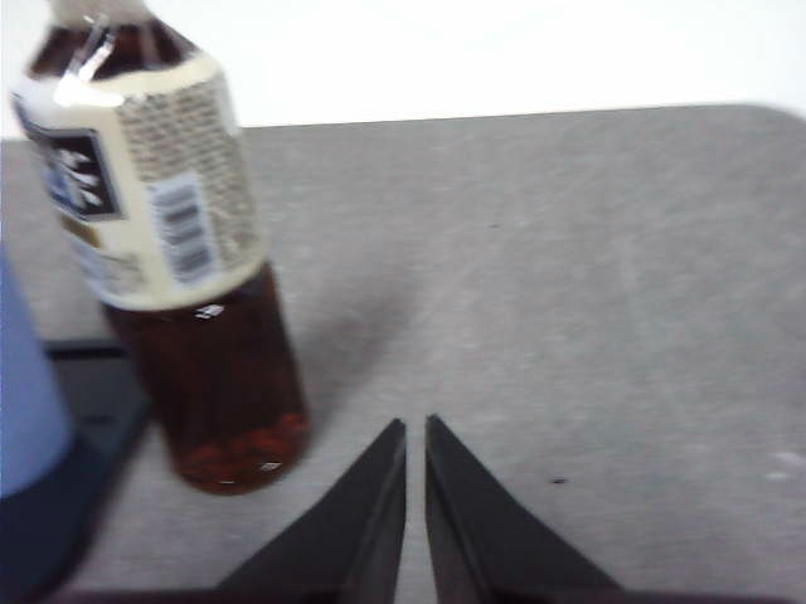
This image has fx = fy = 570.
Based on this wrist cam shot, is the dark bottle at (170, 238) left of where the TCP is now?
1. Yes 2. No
1
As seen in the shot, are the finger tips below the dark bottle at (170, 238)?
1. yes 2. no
1
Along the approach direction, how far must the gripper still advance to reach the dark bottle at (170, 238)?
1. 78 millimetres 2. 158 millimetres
1
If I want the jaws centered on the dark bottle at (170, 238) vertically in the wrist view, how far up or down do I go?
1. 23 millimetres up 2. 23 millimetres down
1
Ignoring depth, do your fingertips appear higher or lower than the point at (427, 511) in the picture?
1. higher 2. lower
1
